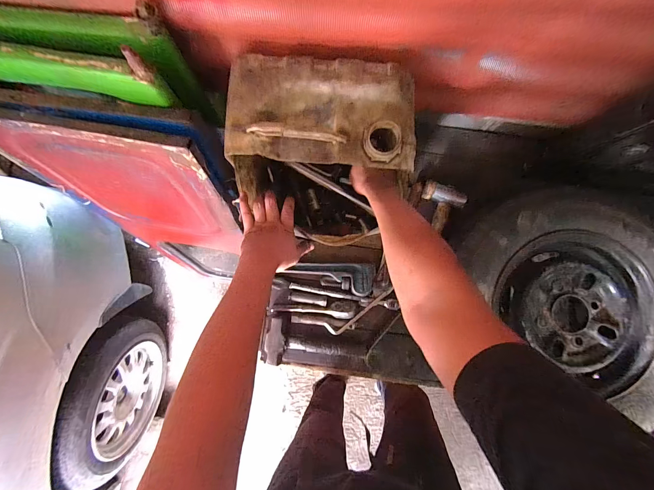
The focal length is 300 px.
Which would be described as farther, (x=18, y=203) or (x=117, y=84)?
(x=18, y=203)

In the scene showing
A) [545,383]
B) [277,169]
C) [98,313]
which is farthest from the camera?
[98,313]

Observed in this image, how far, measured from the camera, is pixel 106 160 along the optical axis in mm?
469

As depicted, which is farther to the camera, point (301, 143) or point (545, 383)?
point (301, 143)

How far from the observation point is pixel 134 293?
45.68 inches

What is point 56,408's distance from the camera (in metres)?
0.835

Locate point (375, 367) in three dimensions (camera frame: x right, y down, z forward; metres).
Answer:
(0.114, 0.285, 0.693)

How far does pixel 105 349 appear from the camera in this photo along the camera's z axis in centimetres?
100.9

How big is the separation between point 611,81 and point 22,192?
4.323 ft

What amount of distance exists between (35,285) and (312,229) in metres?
0.738

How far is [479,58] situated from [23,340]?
1149 millimetres

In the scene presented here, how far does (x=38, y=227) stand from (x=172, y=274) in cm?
68.0

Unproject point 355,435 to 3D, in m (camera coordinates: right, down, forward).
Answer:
(0.125, 0.833, 1.306)

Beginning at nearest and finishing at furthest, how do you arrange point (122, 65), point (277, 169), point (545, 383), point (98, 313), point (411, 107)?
point (545, 383) < point (122, 65) < point (411, 107) < point (277, 169) < point (98, 313)

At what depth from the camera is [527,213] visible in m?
0.573

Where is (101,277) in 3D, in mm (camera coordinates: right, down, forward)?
(-767, 109, 1017)

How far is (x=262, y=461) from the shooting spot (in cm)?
124.6

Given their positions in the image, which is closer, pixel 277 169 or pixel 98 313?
pixel 277 169

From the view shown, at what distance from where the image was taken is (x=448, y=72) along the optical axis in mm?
472

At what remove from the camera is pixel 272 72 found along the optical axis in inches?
16.55

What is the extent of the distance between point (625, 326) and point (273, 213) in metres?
0.721

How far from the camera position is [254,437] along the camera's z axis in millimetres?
1265

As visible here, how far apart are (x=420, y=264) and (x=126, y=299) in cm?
116.9
